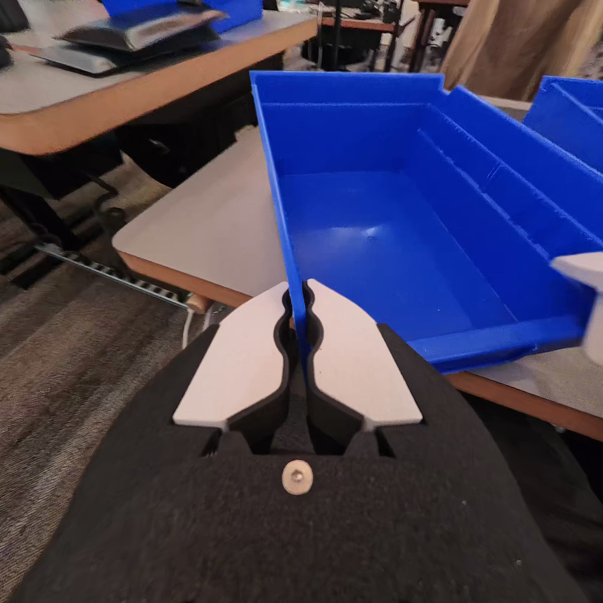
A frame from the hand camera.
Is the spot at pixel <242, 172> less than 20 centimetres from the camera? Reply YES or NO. NO
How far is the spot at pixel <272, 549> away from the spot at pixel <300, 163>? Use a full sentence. The spot at pixel <272, 549> and the spot at pixel <300, 163> are 34.8 centimetres apart.
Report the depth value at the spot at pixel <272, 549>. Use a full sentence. From the viewpoint of this photo, the spot at pixel <272, 549> is 4.0 centimetres away.
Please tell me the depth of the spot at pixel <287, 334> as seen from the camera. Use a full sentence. The spot at pixel <287, 334> appears at a camera distance of 10.6 centimetres.
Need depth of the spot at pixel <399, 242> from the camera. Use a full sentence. The spot at pixel <399, 242> appears at a camera distance of 26.4 centimetres.
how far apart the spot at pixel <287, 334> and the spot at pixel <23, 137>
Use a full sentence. The straight-line distance between the spot at pixel <287, 334> and the spot at pixel <23, 137> is 29.8 centimetres.
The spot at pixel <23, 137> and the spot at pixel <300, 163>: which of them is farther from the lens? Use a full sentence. From the camera's viewpoint, the farther of the spot at pixel <23, 137> and the spot at pixel <300, 163> is the spot at pixel <300, 163>.
